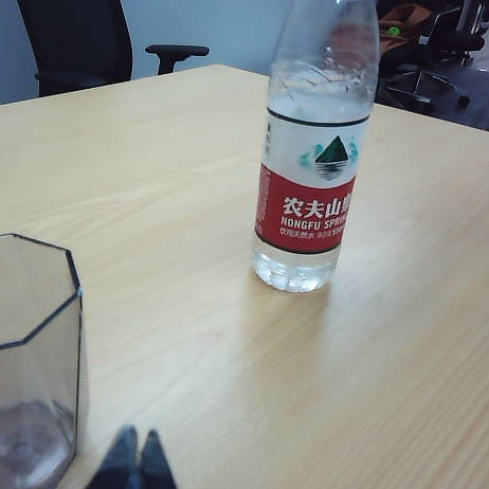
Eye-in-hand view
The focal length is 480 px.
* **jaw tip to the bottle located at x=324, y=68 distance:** 24 cm
